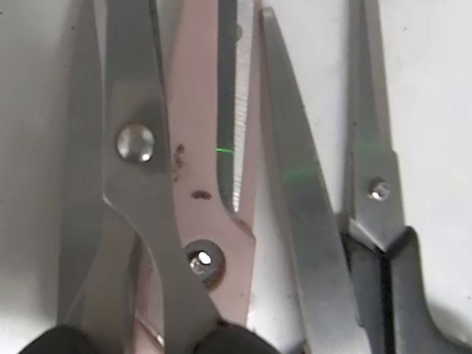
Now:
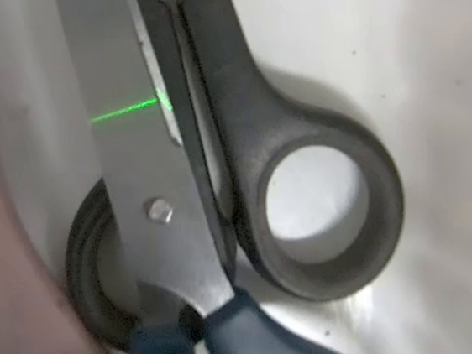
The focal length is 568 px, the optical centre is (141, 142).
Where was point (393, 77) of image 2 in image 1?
out of view
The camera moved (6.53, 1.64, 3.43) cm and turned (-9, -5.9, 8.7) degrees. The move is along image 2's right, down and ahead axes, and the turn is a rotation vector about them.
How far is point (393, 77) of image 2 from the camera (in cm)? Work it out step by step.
Same point in image 1: out of view, so can't triangulate
Estimated depth ≈ 10.6 cm
